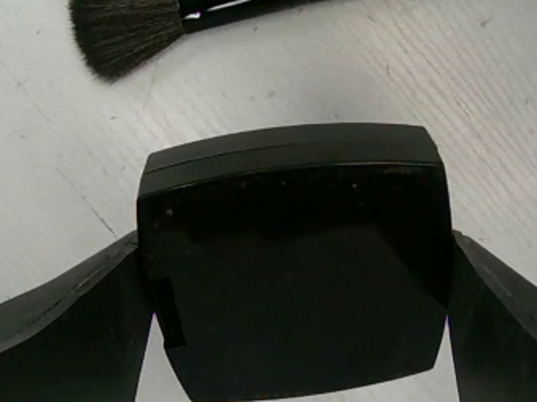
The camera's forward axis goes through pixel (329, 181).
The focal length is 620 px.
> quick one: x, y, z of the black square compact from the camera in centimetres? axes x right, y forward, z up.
(-0.9, 13.5, -1.9)
